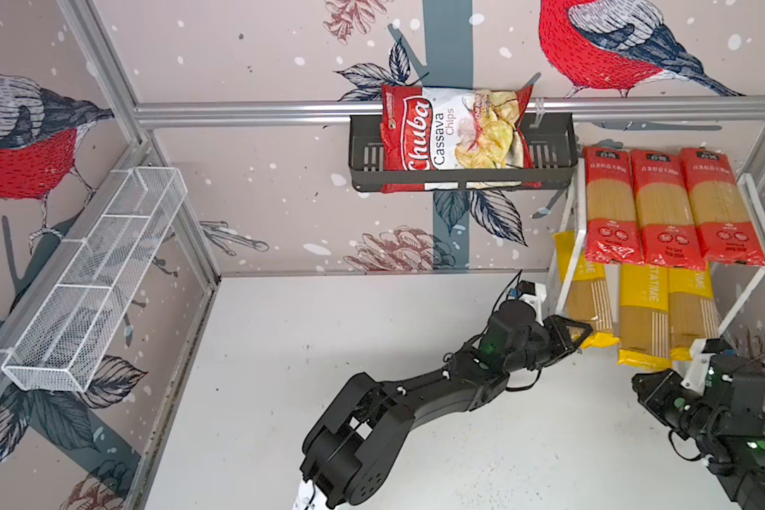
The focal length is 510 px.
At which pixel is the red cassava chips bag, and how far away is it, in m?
(474, 128), 0.888 m
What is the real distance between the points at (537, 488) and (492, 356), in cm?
28.1
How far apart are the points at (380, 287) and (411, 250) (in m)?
0.119
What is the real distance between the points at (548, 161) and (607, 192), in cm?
15.4
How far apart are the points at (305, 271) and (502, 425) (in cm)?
62.3
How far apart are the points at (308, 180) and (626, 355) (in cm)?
72.0
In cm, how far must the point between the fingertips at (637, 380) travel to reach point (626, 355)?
4.5
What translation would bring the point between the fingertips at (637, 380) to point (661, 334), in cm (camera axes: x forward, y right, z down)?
4.3, 5.9, -7.4
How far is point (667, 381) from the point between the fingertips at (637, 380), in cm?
11.0
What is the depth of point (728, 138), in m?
1.004
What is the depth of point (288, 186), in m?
1.102
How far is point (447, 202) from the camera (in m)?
1.142
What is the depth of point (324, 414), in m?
0.603
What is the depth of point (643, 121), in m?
1.002
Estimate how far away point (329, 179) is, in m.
1.087
